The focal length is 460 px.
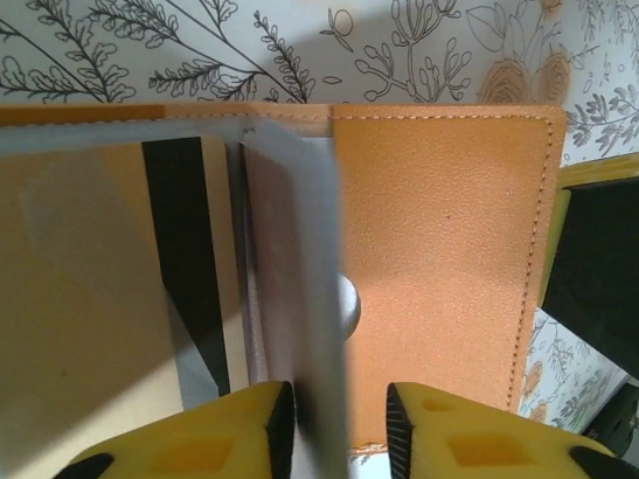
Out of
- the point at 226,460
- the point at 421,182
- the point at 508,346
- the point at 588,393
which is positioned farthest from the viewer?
the point at 588,393

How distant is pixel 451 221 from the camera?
115 mm

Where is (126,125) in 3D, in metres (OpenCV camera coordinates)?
(-0.041, -0.024, 0.096)

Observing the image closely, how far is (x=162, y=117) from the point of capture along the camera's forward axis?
101 mm

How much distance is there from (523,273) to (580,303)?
0.016m

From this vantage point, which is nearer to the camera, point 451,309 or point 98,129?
point 98,129

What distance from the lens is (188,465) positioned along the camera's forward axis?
0.070 m

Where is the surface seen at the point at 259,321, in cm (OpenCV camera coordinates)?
(-1.5, 2.1, 11.8)

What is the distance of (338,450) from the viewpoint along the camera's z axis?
77 mm

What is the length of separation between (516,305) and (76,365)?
112 mm

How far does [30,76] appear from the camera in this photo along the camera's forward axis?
86mm

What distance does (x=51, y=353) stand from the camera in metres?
0.092

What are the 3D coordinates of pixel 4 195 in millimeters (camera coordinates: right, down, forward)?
(-57, -8, 83)

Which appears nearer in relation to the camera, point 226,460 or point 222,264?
point 226,460

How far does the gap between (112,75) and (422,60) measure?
9.7cm

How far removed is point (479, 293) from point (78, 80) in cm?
10.9

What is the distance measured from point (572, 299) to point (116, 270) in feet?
0.377

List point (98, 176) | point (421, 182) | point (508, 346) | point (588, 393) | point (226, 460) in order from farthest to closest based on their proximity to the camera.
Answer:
point (588, 393)
point (508, 346)
point (421, 182)
point (98, 176)
point (226, 460)

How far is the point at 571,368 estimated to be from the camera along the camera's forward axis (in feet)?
0.972

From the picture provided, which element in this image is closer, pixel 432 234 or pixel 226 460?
pixel 226 460

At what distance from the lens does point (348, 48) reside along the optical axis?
5.09 inches

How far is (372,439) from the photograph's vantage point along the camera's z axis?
135mm

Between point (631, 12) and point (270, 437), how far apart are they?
0.282 m
